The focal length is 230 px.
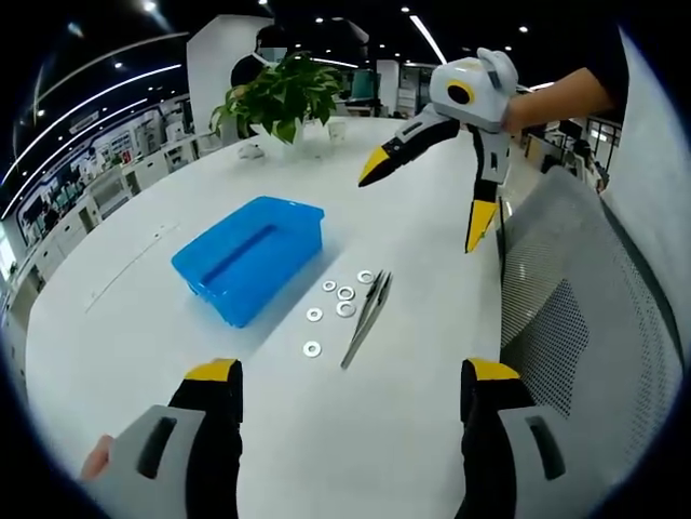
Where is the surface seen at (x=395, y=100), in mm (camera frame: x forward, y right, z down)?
(5278, 1321, -4617)

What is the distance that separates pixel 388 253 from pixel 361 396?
181 mm

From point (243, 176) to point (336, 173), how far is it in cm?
26.3

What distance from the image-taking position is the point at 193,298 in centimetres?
23.4

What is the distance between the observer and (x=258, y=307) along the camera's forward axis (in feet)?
0.720

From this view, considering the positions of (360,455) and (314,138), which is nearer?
(360,455)

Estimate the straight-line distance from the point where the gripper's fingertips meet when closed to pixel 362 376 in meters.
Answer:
0.068

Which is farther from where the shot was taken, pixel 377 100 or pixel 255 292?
pixel 377 100

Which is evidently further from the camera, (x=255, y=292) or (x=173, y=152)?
(x=173, y=152)

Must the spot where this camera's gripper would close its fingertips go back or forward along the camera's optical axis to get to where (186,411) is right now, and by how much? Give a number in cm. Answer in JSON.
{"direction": "back", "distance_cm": 6.5}

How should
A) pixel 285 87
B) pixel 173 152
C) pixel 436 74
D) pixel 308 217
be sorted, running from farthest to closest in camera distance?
pixel 173 152 > pixel 285 87 > pixel 308 217 > pixel 436 74

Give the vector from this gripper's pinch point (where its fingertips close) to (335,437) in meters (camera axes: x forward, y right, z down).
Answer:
(0.017, -0.014, 0.073)

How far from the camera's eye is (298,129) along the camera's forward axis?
0.576m

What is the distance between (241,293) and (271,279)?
1.65 inches

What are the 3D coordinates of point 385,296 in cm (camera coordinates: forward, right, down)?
(23.7, 3.8, 3.8)

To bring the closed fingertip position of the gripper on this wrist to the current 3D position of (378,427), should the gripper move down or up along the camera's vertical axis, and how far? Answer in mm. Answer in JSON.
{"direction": "down", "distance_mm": 67}

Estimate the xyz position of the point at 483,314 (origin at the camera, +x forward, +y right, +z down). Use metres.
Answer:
(0.211, 0.144, 0.058)

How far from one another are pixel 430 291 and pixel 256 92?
65.2 cm

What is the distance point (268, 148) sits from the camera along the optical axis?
2.173ft

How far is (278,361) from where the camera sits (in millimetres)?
181

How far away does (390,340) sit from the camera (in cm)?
19.8

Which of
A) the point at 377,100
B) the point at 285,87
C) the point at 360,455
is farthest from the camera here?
the point at 377,100

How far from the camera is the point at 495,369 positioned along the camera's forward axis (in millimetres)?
82

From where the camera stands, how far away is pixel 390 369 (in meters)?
0.176

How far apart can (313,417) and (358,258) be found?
0.623 feet

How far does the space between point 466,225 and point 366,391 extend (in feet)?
0.998

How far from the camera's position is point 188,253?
0.228 m
